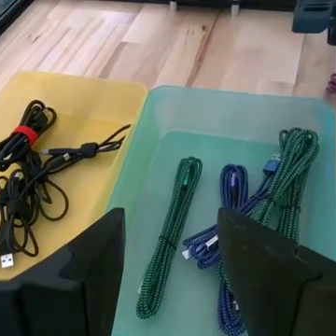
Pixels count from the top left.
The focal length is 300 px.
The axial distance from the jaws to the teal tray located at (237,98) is 227 millimeters.
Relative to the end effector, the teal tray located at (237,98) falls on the right.
